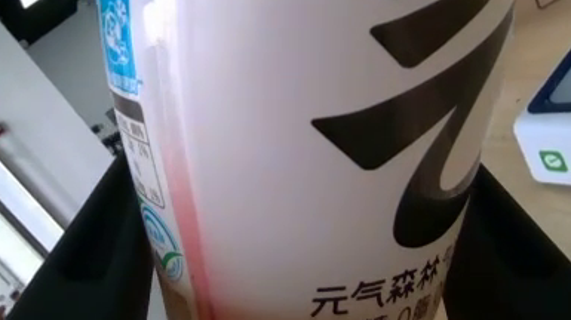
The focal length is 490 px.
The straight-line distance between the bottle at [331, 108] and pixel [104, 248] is 4.9 centimetres.
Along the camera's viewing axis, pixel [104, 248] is 8.5 centimetres out.
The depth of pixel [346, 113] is 6.3 centimetres.
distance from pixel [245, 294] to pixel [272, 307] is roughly 0.5 centimetres
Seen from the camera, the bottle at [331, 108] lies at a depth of 6.3 centimetres.
